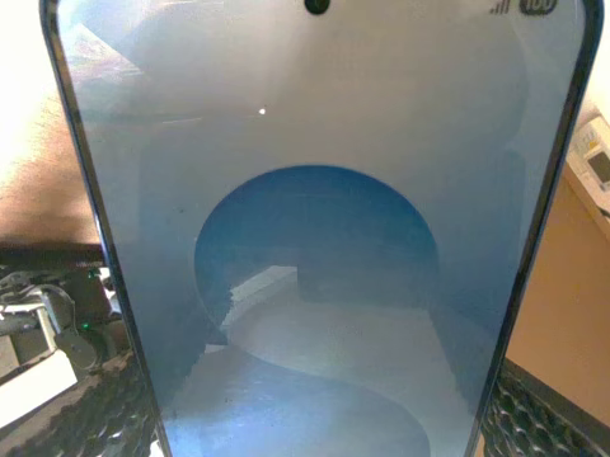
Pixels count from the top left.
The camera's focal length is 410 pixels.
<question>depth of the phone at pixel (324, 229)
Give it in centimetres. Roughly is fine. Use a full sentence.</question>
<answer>The range from the camera to the phone at pixel (324, 229) is 7 cm.</answer>
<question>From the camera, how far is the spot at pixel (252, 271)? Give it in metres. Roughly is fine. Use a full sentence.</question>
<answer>From where the picture was taken, the spot at pixel (252, 271) is about 0.08 m away.</answer>
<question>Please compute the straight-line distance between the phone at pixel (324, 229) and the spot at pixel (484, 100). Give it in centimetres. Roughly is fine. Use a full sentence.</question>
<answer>The distance of the phone at pixel (324, 229) from the spot at pixel (484, 100) is about 3 cm.</answer>
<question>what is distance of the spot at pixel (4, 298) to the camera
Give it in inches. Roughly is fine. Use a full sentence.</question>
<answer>The spot at pixel (4, 298) appears at a camera distance of 19 in.</answer>
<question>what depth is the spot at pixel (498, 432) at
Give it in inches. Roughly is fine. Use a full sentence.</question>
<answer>In camera coordinates, the spot at pixel (498, 432) has a depth of 3 in.</answer>
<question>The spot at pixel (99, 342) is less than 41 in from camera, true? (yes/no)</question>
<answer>Yes</answer>
